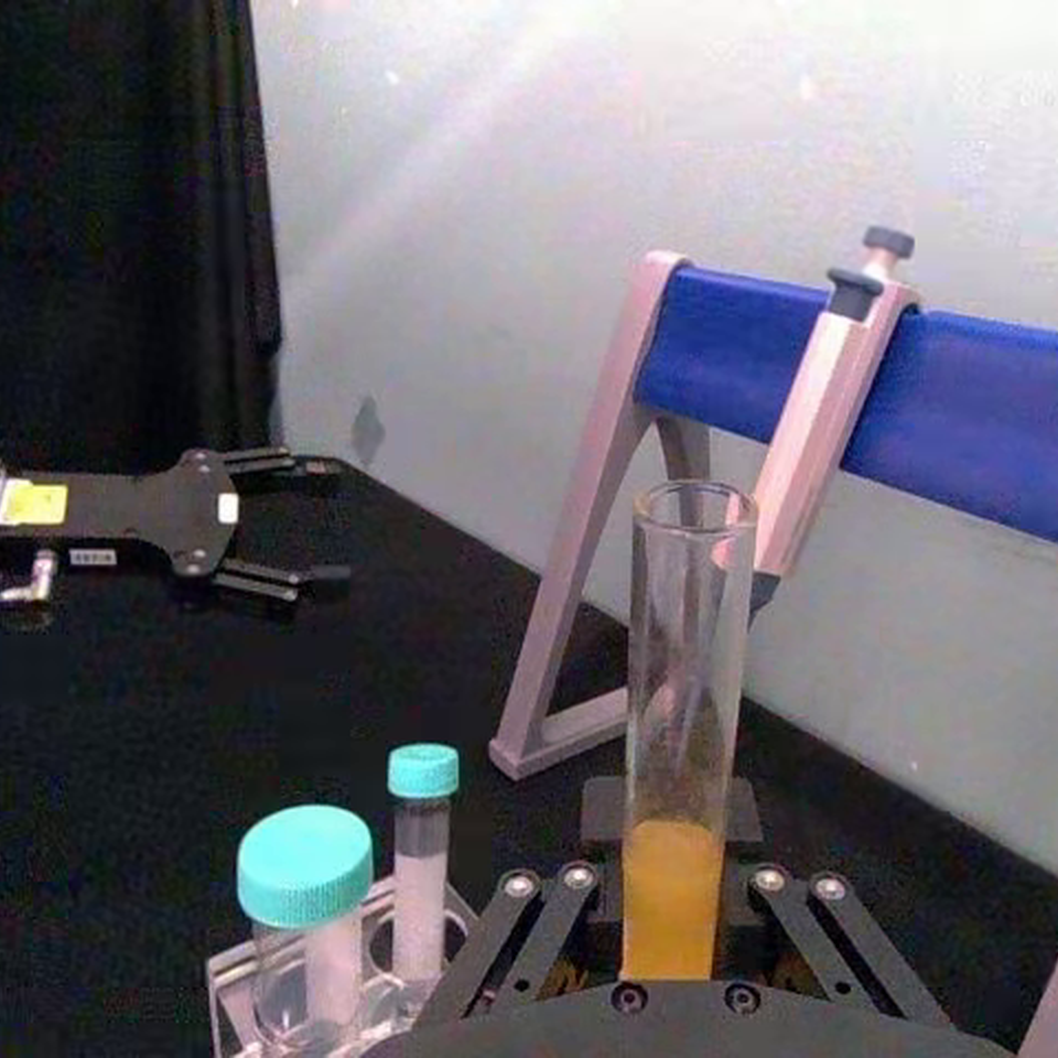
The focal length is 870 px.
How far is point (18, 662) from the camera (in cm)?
51.4
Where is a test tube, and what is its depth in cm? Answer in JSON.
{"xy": [307, 858], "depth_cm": 22.6}
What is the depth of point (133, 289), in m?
0.91
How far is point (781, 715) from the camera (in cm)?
55.3
